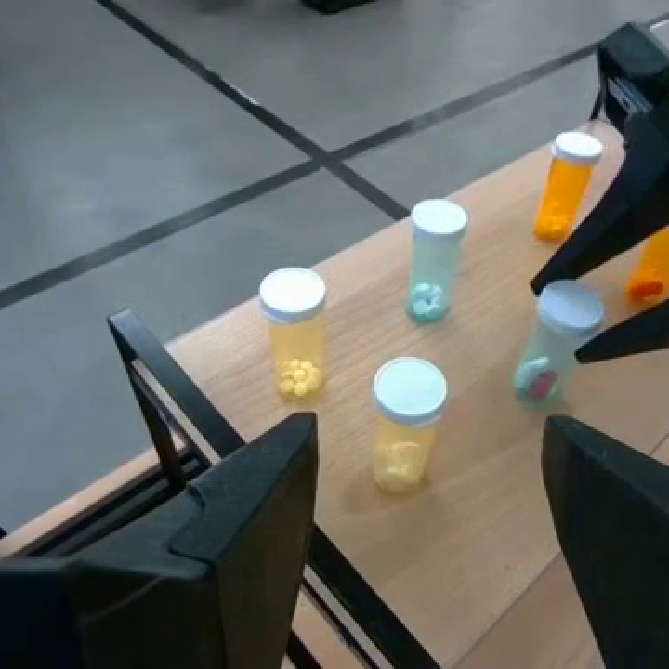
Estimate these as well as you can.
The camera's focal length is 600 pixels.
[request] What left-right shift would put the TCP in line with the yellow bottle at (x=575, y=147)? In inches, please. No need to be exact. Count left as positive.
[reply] -4
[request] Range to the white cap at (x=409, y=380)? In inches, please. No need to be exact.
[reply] 9
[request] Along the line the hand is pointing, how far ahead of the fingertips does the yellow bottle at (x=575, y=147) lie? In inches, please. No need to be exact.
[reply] 10
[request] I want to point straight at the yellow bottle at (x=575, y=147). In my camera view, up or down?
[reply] up
